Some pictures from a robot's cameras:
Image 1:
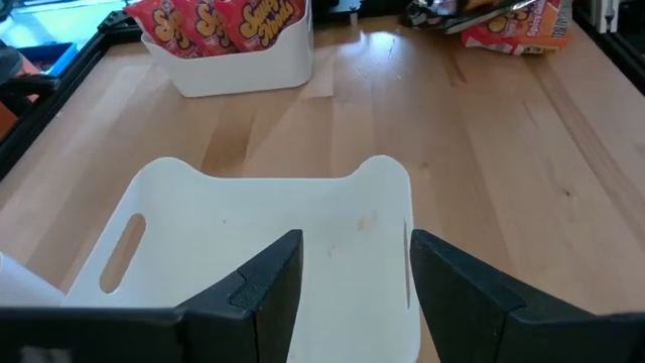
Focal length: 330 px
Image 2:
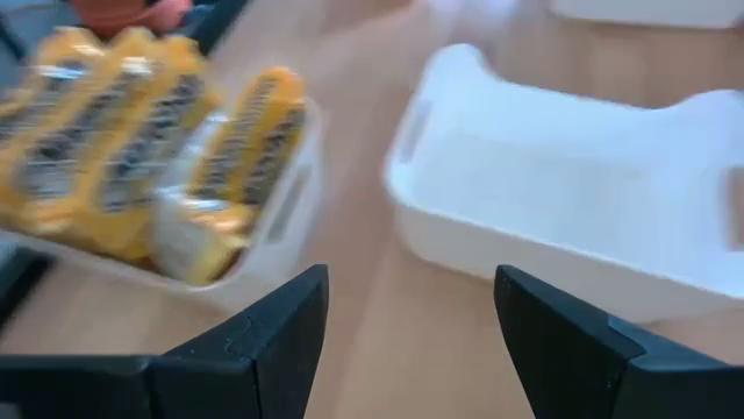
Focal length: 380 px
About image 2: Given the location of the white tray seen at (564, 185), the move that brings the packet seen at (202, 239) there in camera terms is 22.7 cm to the right, 3.3 cm up and 11.3 cm forward.
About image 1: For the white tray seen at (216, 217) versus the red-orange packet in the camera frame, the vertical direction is down.
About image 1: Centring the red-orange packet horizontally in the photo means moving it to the right.
